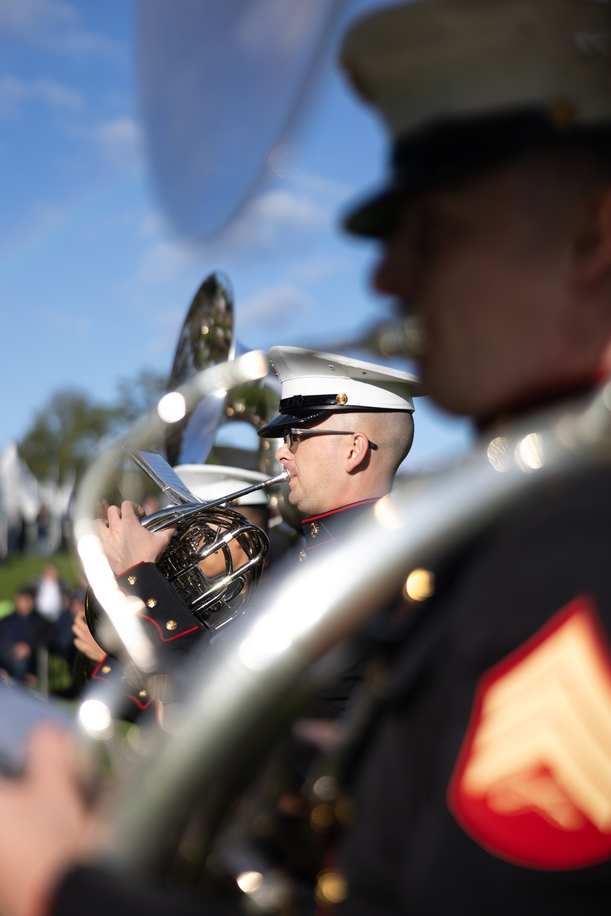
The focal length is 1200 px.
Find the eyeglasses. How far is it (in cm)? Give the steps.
Pixel: (318, 432)
Edge pixels: (284, 433), (374, 442)
Span in the image = √((374 − 284)² + (442 − 433)²) = 90 px
Real span ≈ 16.8 cm
Depth = focal length × real span / span in the image = 1200 × 16.8 / 90 = 224.0 cm
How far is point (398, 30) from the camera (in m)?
1.236
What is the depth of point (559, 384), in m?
1.203
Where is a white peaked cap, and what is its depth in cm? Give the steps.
Pixel: (334, 387)
Edge pixels: (283, 387), (418, 387)
Span in the image = 418 − 283 = 135 px
Real span ≈ 24.7 cm
Depth = focal length × real span / span in the image = 1200 × 24.7 / 135 = 219.6 cm
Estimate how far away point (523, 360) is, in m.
1.203
